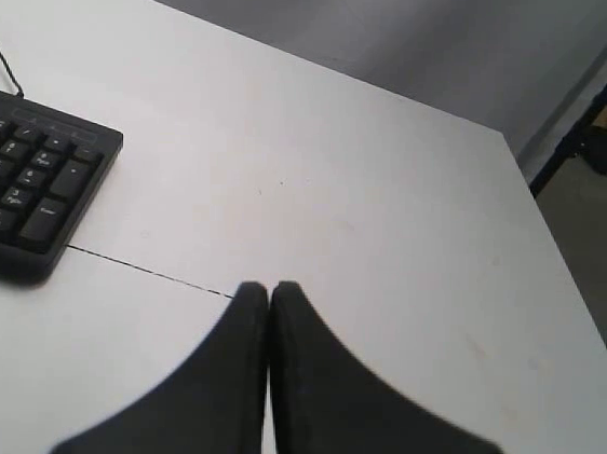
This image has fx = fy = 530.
Straight-line range from the fingertips to the keyboard @ [13, 169]: 0.251 metres.
